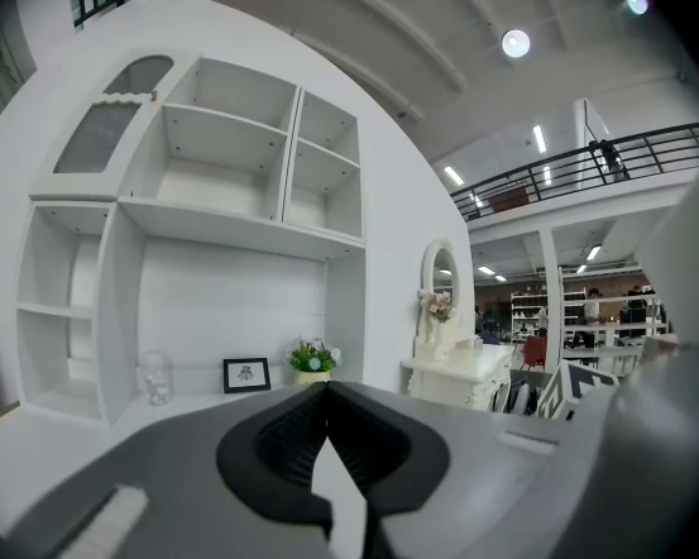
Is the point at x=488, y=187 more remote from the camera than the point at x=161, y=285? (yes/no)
Yes
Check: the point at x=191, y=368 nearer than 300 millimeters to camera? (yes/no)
No
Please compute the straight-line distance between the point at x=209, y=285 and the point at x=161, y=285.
157 millimeters
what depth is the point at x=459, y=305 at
1490 millimeters
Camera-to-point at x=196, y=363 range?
461 millimeters
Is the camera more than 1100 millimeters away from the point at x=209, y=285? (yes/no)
No
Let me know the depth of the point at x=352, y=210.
683 millimeters
